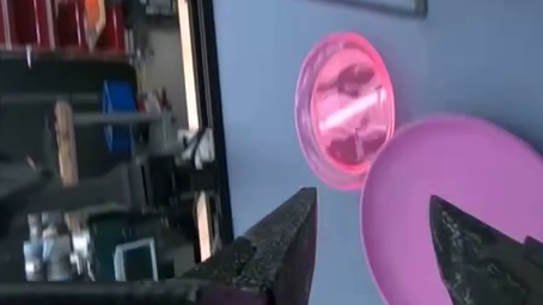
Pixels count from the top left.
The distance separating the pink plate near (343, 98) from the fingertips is 30.3 centimeters.
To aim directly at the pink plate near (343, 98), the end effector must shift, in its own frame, down.
